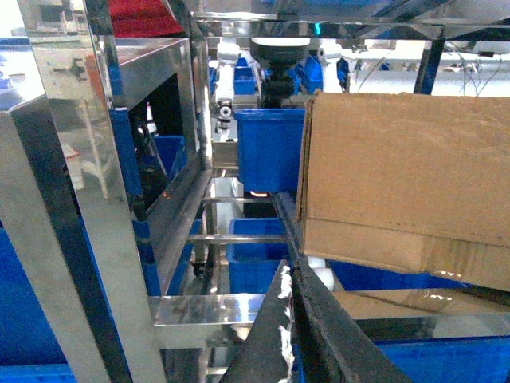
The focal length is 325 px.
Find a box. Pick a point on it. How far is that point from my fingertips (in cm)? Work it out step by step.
Where the fingertips would meet: at (290, 271), depth ≈ 10.0 cm
Box: at (407, 180), depth ≈ 35.1 cm
Forward = object depth − fingertip depth = 35.1 − 10.0 = 25.1 cm
Right of the fingertips ≈ 14.8 cm
Down from the fingertips ≈ -4.3 cm
Straight-line distance = √(forward² + right² + down²) = √(25.1² + 14.8² + (-4.3)²) = 29.5 cm
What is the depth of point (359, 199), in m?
0.373
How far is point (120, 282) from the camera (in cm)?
28.9
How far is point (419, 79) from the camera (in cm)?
94.9
